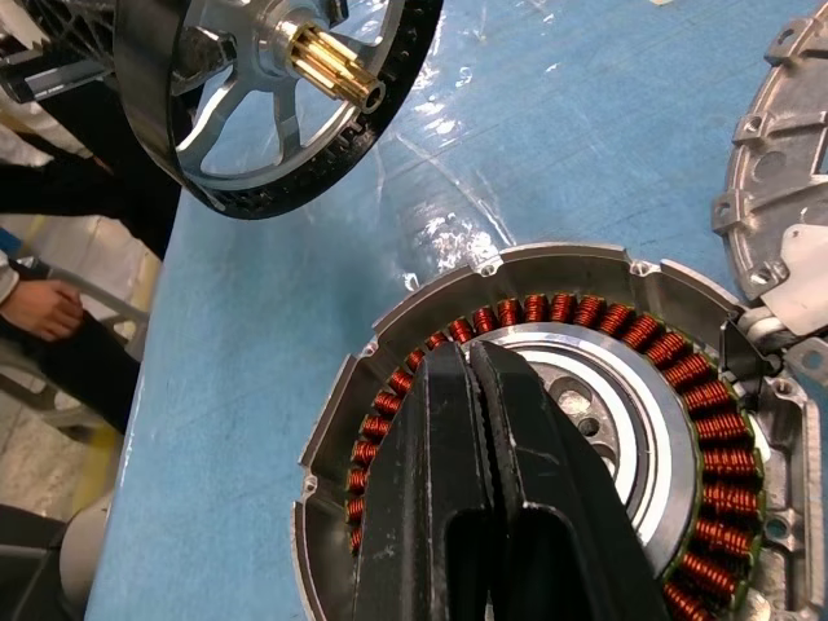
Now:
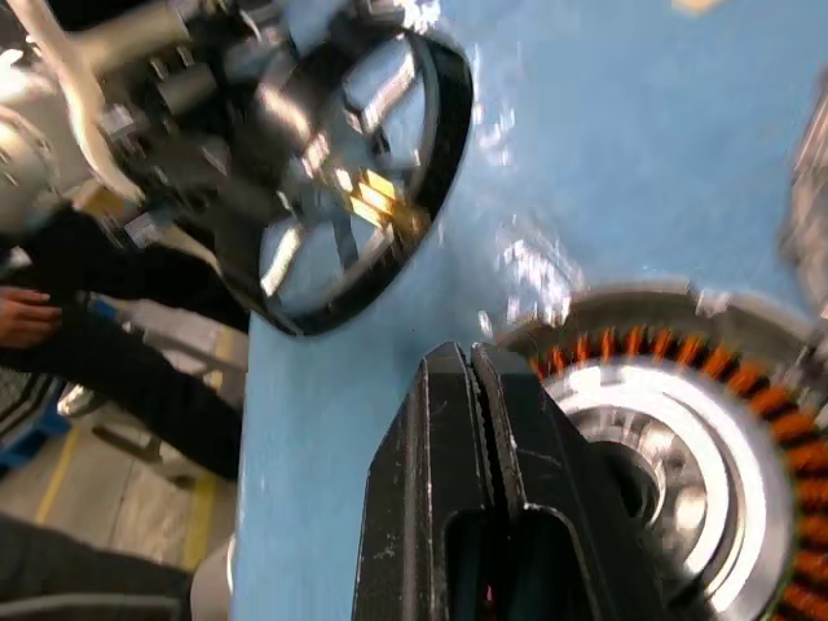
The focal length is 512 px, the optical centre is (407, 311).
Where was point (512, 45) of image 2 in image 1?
out of view
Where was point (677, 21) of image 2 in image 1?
out of view
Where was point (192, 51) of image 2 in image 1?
out of view
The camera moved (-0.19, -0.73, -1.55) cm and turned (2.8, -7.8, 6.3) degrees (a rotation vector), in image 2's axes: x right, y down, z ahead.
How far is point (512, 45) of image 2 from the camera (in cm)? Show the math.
Same point in image 1: out of view, so can't triangulate
Depth ≈ 26.8 cm
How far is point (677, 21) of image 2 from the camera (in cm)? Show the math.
Same point in image 1: out of view, so can't triangulate
Depth ≈ 20.6 cm
